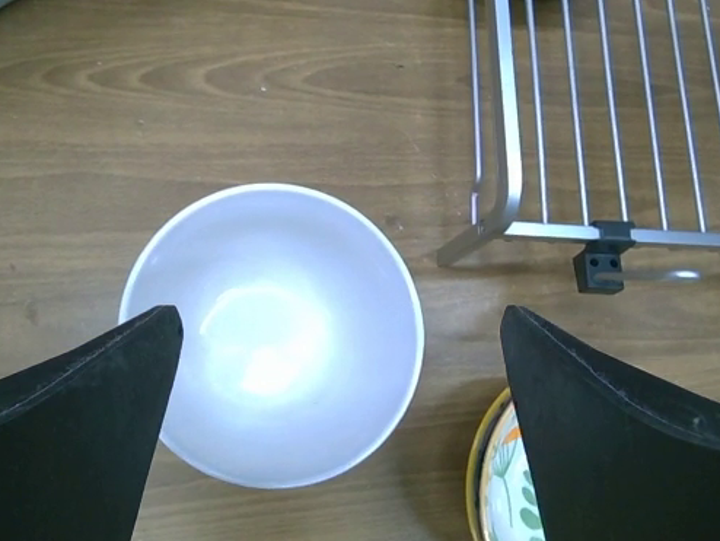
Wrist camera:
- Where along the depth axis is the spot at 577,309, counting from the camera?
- 33.4 cm.
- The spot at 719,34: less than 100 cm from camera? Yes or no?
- Yes.
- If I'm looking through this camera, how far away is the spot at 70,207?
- 29.8 cm.
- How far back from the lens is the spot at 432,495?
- 30.0 cm.
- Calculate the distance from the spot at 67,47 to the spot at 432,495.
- 31.5 cm.
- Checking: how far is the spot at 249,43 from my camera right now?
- 33.2 cm.
